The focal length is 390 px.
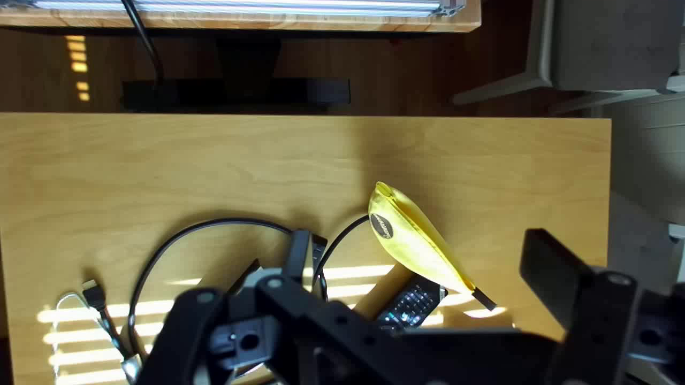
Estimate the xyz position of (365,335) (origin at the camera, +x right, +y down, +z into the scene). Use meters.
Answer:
(0.005, 0.031, 0.087)

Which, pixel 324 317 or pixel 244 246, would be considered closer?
pixel 324 317

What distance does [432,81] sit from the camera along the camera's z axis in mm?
1507

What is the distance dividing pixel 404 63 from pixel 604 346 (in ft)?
4.917

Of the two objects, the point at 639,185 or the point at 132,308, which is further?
the point at 639,185

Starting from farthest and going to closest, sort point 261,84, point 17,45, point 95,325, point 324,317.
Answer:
point 17,45
point 261,84
point 95,325
point 324,317

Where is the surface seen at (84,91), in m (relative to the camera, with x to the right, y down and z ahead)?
(-0.830, -0.330, 1.252)

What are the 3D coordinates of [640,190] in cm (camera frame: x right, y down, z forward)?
(95.1, -1.6, 126.3)

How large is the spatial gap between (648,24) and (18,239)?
1.336m

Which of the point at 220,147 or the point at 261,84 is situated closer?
the point at 220,147

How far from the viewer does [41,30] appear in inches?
18.57

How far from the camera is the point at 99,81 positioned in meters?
1.258

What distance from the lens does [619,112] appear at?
4.319 feet

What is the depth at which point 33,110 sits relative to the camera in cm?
122.8

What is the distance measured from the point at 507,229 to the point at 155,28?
580 mm

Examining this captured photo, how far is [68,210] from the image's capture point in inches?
18.92

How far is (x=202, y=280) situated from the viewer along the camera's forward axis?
52.7 cm

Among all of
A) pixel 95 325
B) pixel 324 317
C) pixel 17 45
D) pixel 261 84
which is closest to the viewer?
pixel 324 317

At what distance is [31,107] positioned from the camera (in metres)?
1.226

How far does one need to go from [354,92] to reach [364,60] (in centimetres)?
12.3

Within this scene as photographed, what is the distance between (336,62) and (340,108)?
0.530 feet

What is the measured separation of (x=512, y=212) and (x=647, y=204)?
0.916 m

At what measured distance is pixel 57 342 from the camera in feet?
1.598
